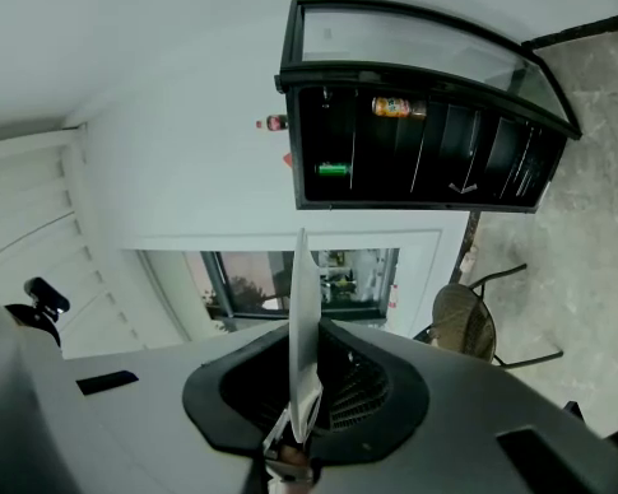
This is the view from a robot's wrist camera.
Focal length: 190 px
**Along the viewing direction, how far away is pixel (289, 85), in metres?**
0.34 meters

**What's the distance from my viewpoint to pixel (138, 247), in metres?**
1.09 meters

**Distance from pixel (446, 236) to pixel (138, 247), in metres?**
1.97 meters

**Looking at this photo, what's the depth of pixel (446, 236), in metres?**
0.94 meters

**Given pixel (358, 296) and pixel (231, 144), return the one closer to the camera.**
pixel (231, 144)

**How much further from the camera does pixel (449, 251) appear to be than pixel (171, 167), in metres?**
0.20 meters

